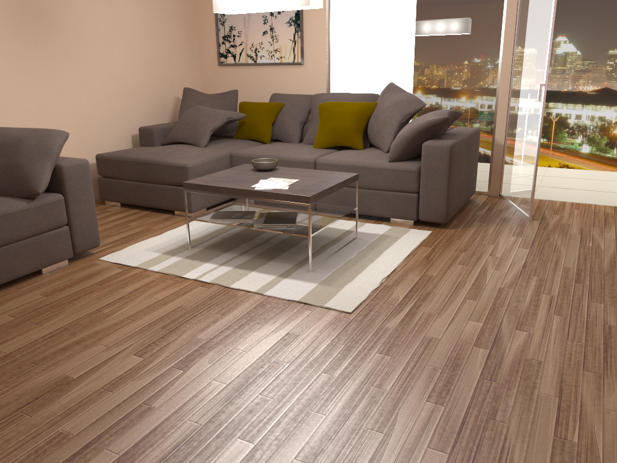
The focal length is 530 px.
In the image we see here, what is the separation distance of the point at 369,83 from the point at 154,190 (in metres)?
2.74

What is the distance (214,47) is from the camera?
22.9ft

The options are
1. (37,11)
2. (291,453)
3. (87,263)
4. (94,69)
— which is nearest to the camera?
(291,453)

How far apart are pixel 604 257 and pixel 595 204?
1.69 m

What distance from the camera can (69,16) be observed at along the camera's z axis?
17.6 feet

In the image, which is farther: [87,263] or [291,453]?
[87,263]

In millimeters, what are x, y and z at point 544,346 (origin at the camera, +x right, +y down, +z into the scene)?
(1224, 599, 2773)

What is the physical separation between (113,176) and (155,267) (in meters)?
2.03

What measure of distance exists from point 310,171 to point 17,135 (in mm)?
2203

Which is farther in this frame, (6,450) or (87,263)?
(87,263)

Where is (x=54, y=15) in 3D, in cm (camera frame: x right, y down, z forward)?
(-248, -211, 521)

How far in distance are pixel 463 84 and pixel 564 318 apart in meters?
3.35

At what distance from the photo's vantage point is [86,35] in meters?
5.56

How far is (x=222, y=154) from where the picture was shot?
548 centimetres

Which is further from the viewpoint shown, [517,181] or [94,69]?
[94,69]

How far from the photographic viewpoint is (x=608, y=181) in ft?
21.2

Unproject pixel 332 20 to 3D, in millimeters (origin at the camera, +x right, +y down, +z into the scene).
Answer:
(282, -2444, 6184)

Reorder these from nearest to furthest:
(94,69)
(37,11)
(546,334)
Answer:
(546,334) → (37,11) → (94,69)

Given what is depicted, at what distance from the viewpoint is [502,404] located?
7.59 feet

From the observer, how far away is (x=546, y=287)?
3485 mm

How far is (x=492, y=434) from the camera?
2.13 metres

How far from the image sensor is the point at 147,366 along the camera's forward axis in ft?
8.69

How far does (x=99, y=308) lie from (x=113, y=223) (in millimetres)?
1935
